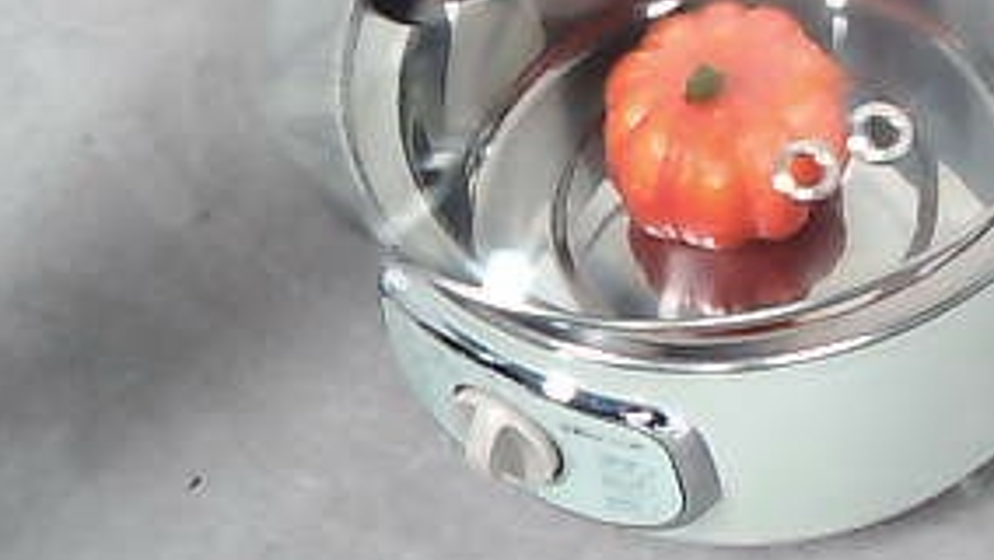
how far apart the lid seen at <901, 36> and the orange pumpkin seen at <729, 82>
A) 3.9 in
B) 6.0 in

A

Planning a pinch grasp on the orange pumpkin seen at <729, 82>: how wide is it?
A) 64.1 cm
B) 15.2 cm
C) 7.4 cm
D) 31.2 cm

C

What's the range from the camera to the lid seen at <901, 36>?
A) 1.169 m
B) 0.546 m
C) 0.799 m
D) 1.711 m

B

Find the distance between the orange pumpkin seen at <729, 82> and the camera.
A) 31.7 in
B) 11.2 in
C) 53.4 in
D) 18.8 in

D

